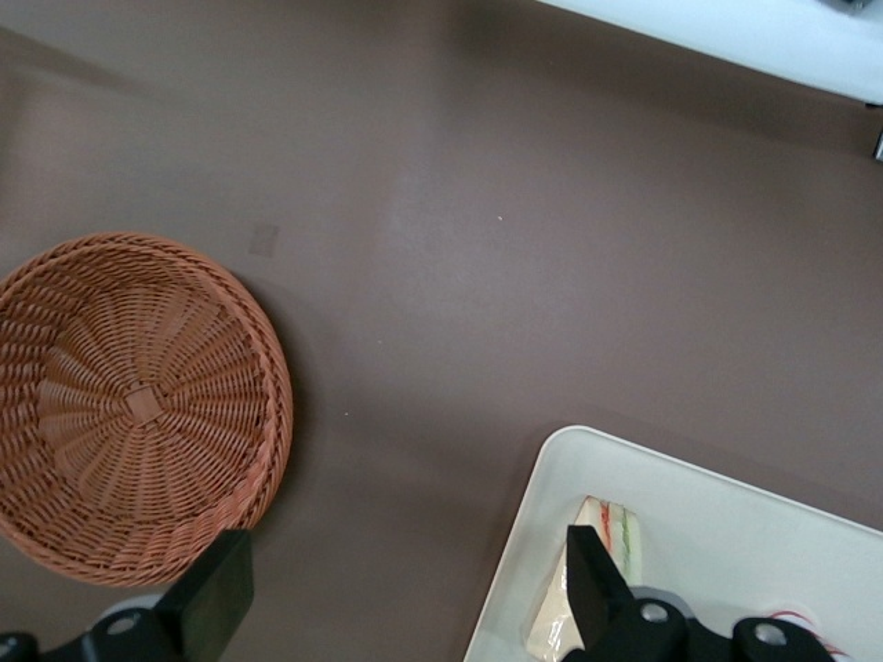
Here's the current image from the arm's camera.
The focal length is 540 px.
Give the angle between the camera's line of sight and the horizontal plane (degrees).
86 deg.

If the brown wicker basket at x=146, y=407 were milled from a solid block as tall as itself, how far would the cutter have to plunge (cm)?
4 centimeters.

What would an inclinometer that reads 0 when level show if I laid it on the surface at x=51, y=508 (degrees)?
57 deg.

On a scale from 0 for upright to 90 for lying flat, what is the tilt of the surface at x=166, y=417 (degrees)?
86 deg.

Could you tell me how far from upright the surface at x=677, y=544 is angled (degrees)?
89 deg.

